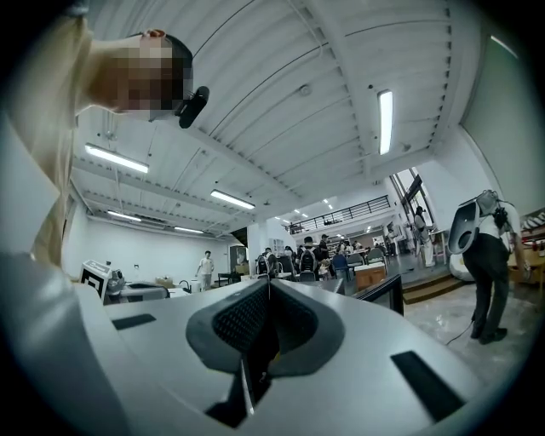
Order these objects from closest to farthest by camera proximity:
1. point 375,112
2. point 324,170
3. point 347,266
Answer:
point 375,112, point 324,170, point 347,266

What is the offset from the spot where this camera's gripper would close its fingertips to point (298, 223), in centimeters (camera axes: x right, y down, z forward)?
(98.5, 25.9, 465.2)

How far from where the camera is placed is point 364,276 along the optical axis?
6.760 feet

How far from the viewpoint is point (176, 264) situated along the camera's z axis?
409.8 centimetres

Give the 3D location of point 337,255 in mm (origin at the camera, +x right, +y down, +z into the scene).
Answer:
(1909, 1191, 3445)

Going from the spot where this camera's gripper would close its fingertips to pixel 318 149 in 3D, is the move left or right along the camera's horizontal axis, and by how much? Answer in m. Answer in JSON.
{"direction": "right", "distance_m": 0.815}

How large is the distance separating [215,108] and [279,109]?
786 millimetres

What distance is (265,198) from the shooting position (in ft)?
11.427

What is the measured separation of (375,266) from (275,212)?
9.525ft

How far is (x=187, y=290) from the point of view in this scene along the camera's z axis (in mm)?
2324

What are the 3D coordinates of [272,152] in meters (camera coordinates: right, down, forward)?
(0.010, -1.053, 2.049)

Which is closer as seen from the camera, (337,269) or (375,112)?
(375,112)

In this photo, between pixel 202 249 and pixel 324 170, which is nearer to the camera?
pixel 324 170

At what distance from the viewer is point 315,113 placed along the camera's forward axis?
1.412 meters

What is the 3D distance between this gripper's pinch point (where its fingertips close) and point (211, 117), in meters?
1.933

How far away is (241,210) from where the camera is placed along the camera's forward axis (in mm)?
3939

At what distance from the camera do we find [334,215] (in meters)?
4.338

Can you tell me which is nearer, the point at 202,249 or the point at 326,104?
the point at 326,104

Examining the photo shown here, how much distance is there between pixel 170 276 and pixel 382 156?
730.2cm

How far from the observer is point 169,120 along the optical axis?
1056 millimetres

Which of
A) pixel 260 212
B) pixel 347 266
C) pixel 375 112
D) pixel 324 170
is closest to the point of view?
pixel 375 112

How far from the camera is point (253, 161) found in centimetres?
218.2

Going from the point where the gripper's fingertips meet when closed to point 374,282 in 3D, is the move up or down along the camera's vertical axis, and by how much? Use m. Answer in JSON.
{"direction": "down", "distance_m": 1.237}

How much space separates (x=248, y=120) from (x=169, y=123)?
97.6 cm

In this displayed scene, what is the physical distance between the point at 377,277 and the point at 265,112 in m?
3.284

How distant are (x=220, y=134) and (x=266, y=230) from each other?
9.674 ft

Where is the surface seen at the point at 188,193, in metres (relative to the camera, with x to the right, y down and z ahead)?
(-2.085, -0.536, 2.867)
